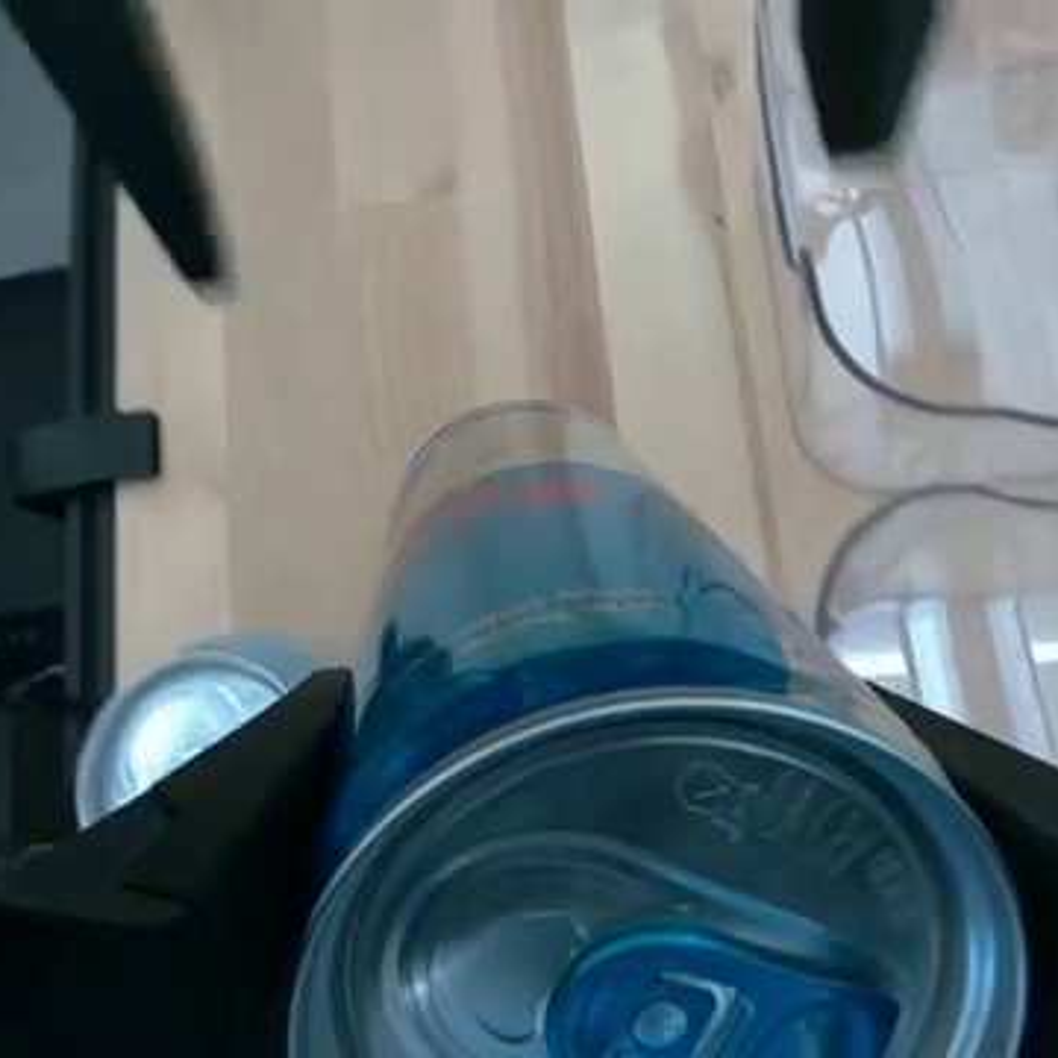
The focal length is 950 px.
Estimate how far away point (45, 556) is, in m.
1.283
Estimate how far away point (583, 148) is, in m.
0.349
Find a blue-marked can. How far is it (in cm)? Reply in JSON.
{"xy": [671, 868], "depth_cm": 6.5}
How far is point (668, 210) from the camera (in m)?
0.338
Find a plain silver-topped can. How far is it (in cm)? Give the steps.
Pixel: (216, 686)
Edges: (74, 780), (286, 636)
Size in the image = sqrt((286 - 74)^2 + (780 - 636)^2) = 256 px
Physical size ≈ 5.4 cm
Depth = focal length * physical size / size in the image = 950 * 5.4 / 256 = 20.0 cm
